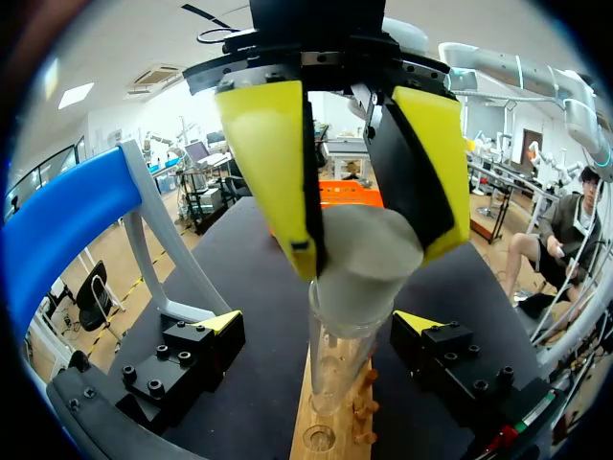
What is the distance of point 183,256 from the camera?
0.18m

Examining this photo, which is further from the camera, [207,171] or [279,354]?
[207,171]

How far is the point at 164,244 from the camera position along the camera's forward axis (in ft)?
0.55

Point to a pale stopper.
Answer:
(369, 258)

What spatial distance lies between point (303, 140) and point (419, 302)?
1.014 feet

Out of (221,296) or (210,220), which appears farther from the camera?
(210,220)

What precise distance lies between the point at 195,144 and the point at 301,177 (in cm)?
234.2

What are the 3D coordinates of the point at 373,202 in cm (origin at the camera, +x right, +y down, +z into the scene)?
(15.2, -10.0, 52.5)

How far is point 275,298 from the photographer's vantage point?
12.24 inches

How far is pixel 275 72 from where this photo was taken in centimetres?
6.6

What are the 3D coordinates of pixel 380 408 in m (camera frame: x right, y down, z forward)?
(0.072, 0.188, 0.160)

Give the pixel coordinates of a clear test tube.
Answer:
(337, 365)

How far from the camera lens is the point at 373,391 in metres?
0.18

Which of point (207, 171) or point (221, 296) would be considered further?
point (207, 171)

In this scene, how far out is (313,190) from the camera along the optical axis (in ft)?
0.22

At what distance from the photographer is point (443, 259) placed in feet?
1.21

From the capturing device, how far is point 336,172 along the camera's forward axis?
1.74 m

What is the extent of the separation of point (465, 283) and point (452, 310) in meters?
0.09

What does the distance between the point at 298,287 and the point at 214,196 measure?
2392mm
